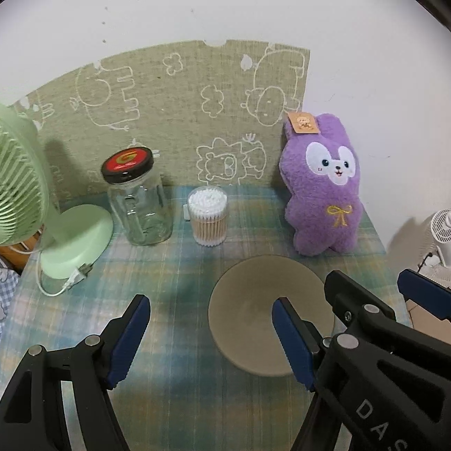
**Question:** How long do you think the cotton-swab tub is (millimeters)? No need to be exact. Write numbers in words.
**Answer:** eighty-nine millimetres

**Question:** Confirm or deny: the cotton-swab tub is wider than 22 millimetres. (yes/no)
**Answer:** yes

**Question:** What's the 3D distance the red-black lid seen at column 127, row 164 to the beige bowl seen at column 253, row 305 (millimeters)? No need to be exact. Write numbers in words.
**Answer:** two hundred twenty-one millimetres

